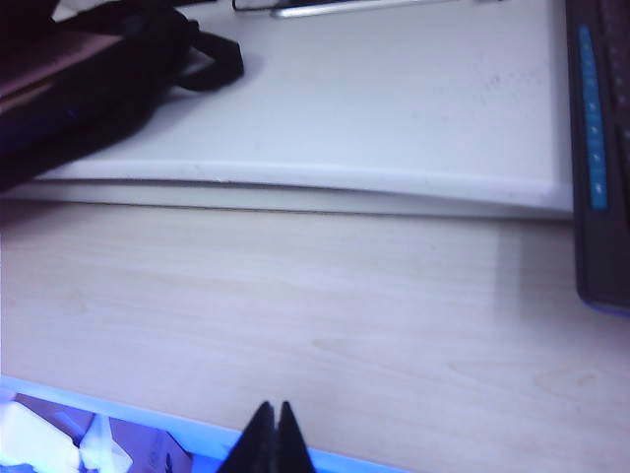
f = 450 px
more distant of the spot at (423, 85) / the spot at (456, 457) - the spot at (423, 85)
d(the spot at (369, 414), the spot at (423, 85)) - 23.6 cm
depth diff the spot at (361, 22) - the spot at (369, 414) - 24.0 cm
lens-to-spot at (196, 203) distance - 37.0 cm
